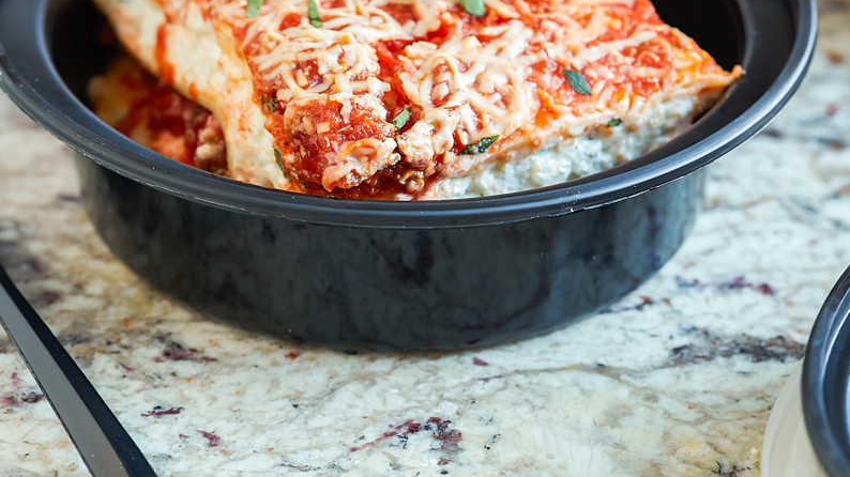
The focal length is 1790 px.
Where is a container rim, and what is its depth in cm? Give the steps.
Location: (430, 213)
Edges: (39, 123), (816, 33)
Apparent size = √((816 - 39)² + (123 - 33)²) = 782 px
Actual size ≈ 16.0 cm
Depth = focal length × actual size / apparent size = 1790 × 16.0 / 782 = 36.6 cm
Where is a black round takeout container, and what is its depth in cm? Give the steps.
Location: (431, 240)
Edges: (91, 208), (810, 28)
Apparent size = √((810 - 91)² + (208 - 28)²) = 741 px
Actual size ≈ 16.0 cm
Depth = focal length × actual size / apparent size = 1790 × 16.0 / 741 = 38.7 cm
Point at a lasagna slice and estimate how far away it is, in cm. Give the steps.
Location: (396, 44)
Edges: (97, 2), (730, 79)
Apparent size = √((730 - 97)² + (79 - 2)²) = 638 px
Actual size ≈ 14.2 cm
Depth = focal length × actual size / apparent size = 1790 × 14.2 / 638 = 39.8 cm
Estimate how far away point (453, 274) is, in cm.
37.4
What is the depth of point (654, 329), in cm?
40.3
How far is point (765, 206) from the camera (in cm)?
44.3
